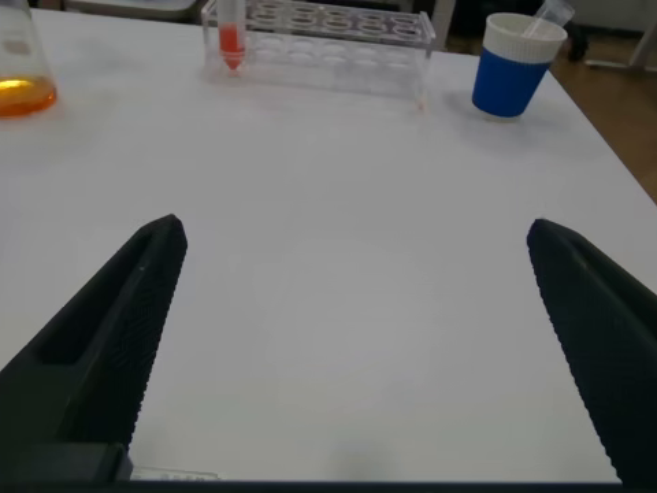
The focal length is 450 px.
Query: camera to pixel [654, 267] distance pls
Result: around 342 millimeters
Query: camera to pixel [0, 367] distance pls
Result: around 232 millimeters
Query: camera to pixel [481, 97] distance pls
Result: around 486 millimeters
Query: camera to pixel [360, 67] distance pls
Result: around 491 millimeters
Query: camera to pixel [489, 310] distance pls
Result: around 294 millimeters
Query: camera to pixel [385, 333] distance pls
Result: around 273 millimeters
